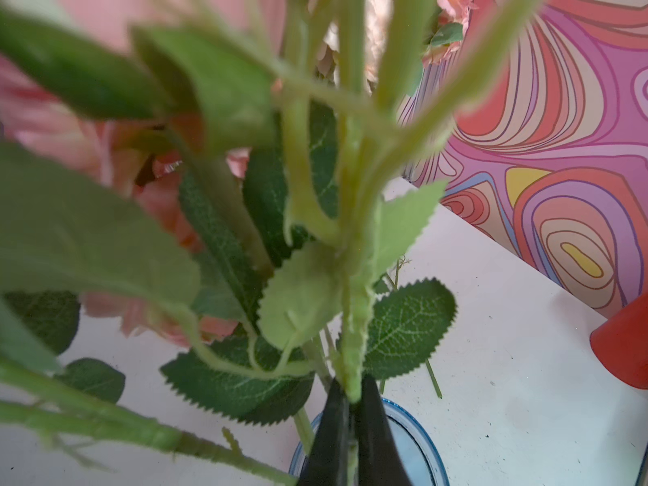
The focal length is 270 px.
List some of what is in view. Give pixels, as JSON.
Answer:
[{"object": "green stem", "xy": [352, 337]}]

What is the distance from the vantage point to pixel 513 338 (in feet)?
1.54

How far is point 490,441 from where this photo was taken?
1.192 ft

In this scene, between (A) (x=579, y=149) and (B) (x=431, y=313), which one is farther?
(A) (x=579, y=149)

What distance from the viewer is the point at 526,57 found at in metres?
0.52

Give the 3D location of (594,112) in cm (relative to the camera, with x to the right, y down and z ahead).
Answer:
(51.2, -23.1, 46.0)

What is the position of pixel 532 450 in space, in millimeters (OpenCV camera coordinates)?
(291, 270, 355)

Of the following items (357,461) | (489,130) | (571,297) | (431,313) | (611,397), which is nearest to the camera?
(357,461)

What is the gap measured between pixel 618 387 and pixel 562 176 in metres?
0.38

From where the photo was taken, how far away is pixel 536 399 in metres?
0.40

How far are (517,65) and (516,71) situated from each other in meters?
0.01

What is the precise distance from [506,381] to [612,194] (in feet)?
1.33

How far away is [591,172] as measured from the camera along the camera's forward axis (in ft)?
1.61

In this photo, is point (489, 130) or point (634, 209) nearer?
point (634, 209)

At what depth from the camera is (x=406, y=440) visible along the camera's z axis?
186 millimetres

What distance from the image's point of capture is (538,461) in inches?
13.63

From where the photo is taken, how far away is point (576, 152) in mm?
502

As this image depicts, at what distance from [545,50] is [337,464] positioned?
740 mm
